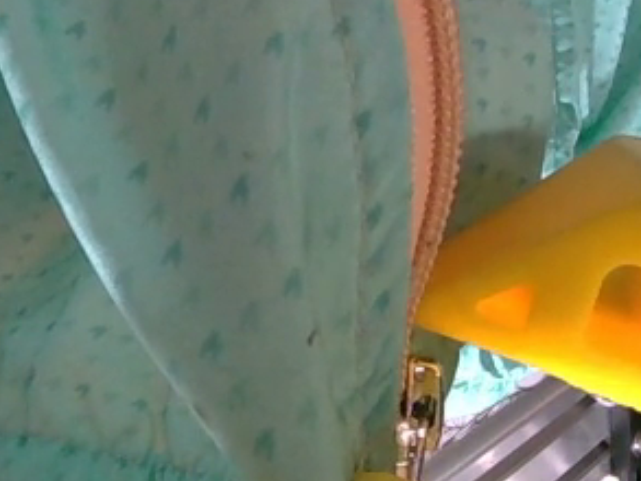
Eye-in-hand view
distance camera the zipper @ column 434, row 101
(in centimetres) about 9.8 cm
What's the depth of pixel column 596, row 167 in this frame? (in centimetres) about 9.9 cm
In this image, is pixel column 22, row 239 over 10 cm away from the camera? yes
Please tell me the depth of pixel column 114, row 92 as seen from the camera. (in centimetres) about 10.1 cm
So how far is the zipper @ column 434, row 101 from pixel column 22, row 239? (in centimetres) about 12.2 cm
How far is pixel column 114, row 92 located from pixel column 206, row 64? (in centimetres) about 1.4 cm
How far away does pixel column 257, row 353 sit from the point where this was shot? (in centimetres) about 8.5 cm
In three-dimensional space, how far apart are pixel column 257, row 353 and pixel column 298, row 138? (in centimetres) about 2.2 cm
